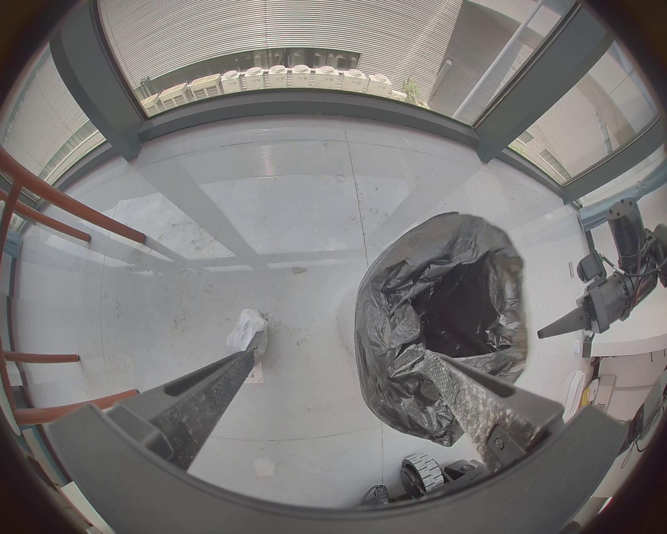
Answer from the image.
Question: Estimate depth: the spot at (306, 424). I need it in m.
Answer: 0.323 m, roughly.

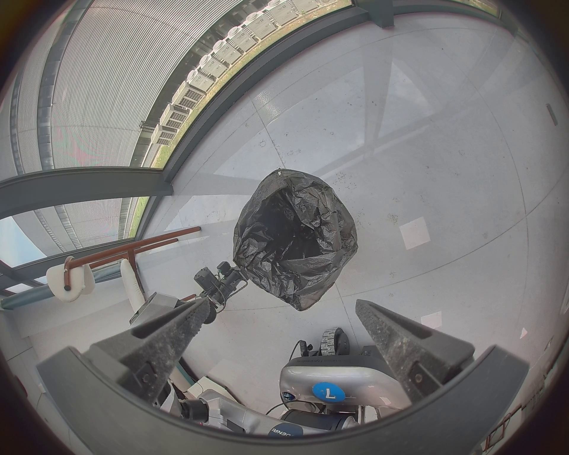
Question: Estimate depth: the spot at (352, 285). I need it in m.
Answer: 0.481 m, roughly.

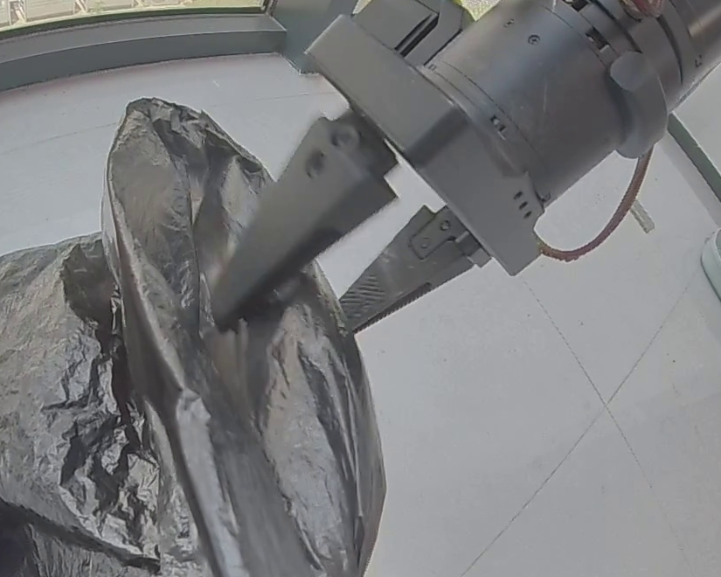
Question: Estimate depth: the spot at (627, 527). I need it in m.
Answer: 0.673 m, roughly.

